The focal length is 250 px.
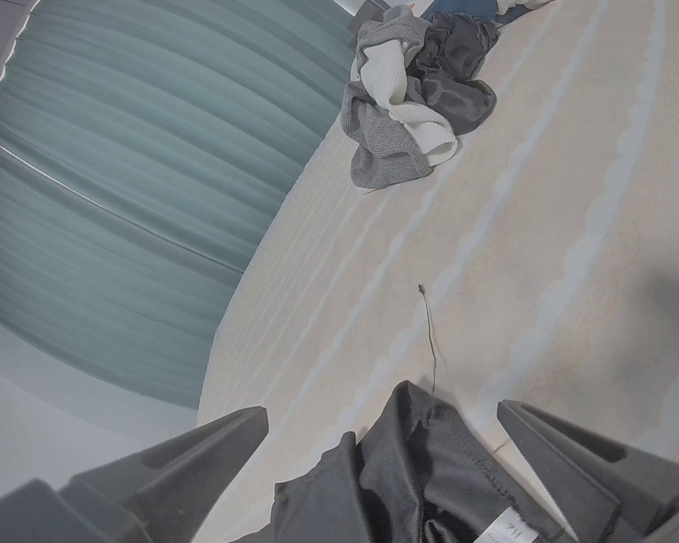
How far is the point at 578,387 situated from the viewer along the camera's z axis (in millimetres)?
73

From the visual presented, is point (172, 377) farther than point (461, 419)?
Yes

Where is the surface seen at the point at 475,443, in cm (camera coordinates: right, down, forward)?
(6.7, 8.8, 9.9)

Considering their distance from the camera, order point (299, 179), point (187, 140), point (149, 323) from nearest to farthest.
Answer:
point (299, 179) → point (187, 140) → point (149, 323)

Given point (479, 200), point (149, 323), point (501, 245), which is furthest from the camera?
point (149, 323)

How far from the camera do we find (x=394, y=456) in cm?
11.9

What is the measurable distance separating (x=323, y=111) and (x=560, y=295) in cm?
156.1

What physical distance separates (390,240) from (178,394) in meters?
2.583

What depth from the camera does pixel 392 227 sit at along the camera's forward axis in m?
0.257

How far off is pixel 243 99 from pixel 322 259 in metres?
1.343

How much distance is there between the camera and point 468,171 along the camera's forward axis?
0.194 m

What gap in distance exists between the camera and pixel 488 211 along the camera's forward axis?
0.523 ft

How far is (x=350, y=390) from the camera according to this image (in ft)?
0.669

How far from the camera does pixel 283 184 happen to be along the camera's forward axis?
57.74 inches

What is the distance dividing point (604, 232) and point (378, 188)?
0.271 meters

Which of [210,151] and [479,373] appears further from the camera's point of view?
[210,151]

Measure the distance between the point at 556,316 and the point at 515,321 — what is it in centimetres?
2.2

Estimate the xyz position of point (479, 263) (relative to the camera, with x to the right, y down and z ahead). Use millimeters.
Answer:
(92, -6, 149)

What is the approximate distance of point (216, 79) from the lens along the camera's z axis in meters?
1.119

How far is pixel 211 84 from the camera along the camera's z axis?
1.128m

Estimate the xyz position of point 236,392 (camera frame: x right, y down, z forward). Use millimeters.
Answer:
(-243, 271, 525)

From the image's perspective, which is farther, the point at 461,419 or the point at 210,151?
the point at 210,151

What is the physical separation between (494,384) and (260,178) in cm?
155.3
